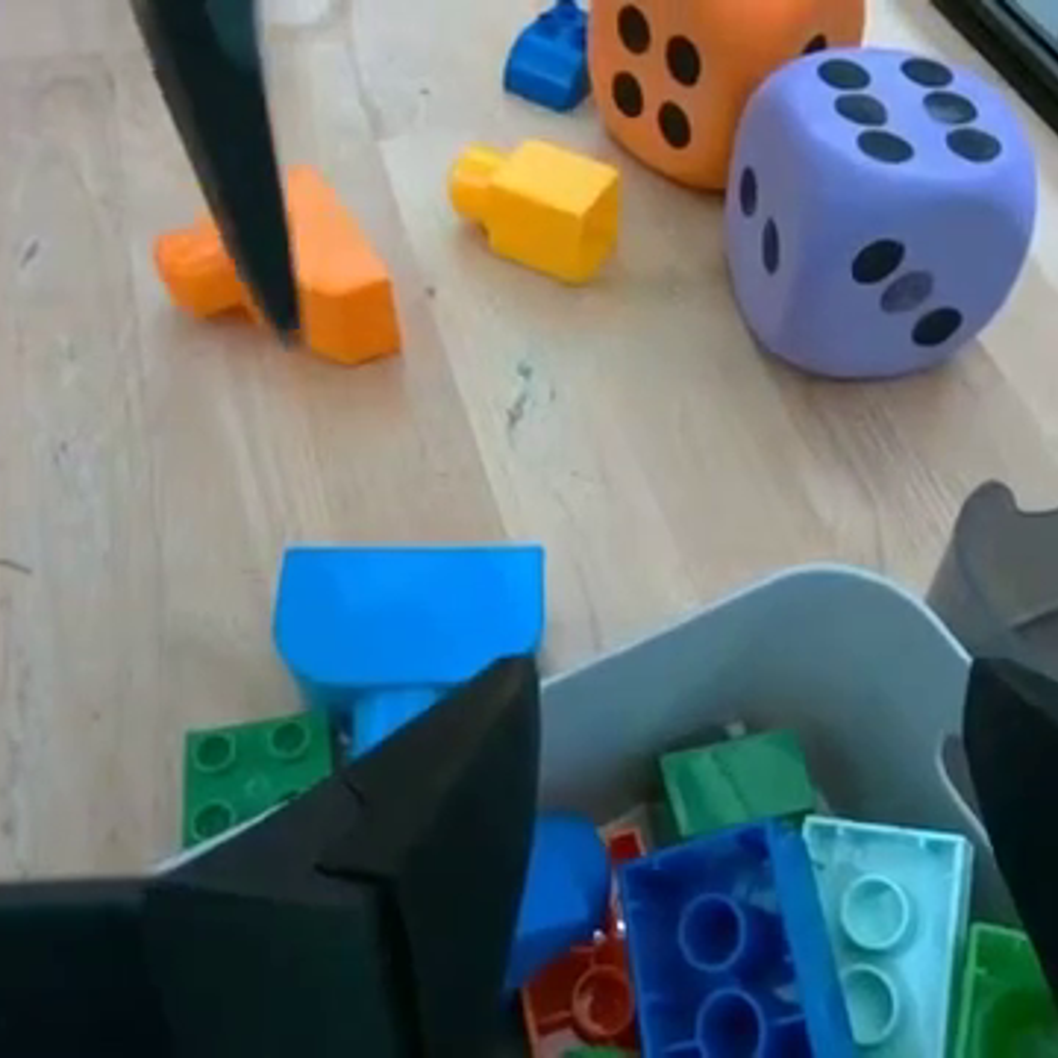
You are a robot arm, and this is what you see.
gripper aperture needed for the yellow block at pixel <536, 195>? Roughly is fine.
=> 41 mm.
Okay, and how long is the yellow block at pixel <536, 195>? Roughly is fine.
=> 60 mm.
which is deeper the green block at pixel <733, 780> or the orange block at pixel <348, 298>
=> The orange block.
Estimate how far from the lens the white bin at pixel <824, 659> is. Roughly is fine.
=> 204 mm.
